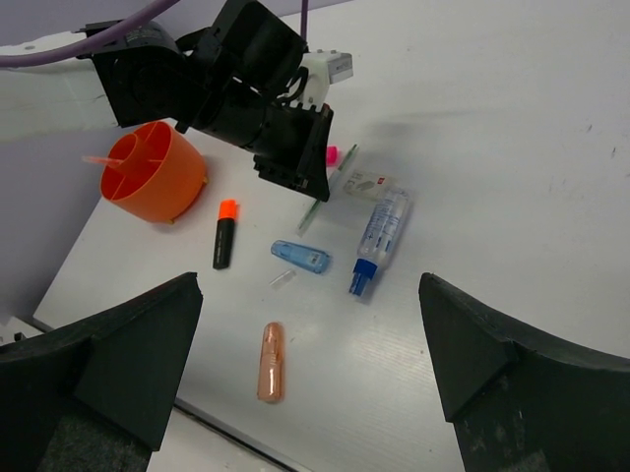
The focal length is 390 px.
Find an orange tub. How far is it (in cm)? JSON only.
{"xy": [157, 173], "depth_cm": 54.4}
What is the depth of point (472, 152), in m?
0.436
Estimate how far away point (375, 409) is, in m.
0.364
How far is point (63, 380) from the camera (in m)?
0.072
